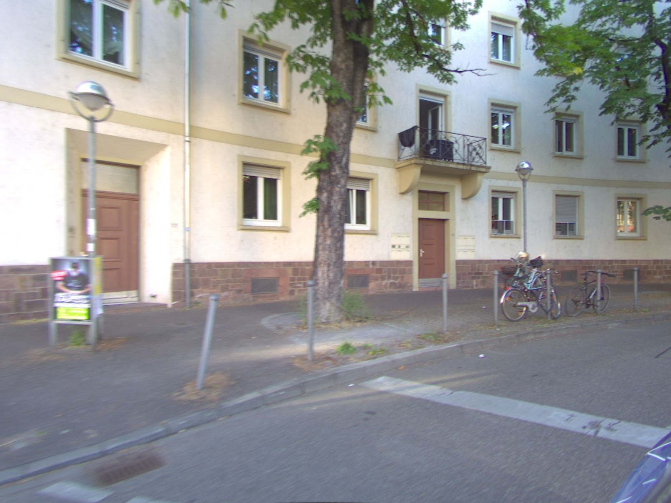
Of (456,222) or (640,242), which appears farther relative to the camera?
(640,242)

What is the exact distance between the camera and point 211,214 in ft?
32.1

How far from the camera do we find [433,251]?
14.1 meters

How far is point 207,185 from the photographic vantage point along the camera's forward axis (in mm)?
9719

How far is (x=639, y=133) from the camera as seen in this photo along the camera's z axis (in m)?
17.1

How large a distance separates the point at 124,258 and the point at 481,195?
11419 millimetres

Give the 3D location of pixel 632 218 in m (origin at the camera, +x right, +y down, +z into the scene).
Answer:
(12.24, -1.31, 17.45)

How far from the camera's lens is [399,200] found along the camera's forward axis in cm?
1316

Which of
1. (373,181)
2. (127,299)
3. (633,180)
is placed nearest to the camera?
(127,299)

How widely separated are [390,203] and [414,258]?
189 cm

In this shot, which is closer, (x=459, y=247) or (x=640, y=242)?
(x=459, y=247)

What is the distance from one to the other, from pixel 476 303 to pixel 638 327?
3271 millimetres

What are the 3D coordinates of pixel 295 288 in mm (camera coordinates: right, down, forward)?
(-1068, 936, 11075)

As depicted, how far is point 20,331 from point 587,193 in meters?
18.1

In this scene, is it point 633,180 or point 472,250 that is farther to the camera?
point 633,180

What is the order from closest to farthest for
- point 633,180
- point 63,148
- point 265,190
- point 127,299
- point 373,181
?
point 63,148 → point 127,299 → point 265,190 → point 373,181 → point 633,180

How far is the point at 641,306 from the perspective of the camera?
1060 cm

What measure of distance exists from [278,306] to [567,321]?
239 inches

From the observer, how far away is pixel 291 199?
11.1 metres

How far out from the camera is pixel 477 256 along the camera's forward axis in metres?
14.6

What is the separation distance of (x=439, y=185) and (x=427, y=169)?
74cm

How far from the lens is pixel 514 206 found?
50.7 feet

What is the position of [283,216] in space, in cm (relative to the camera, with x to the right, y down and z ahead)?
(-138, -91, 1107)
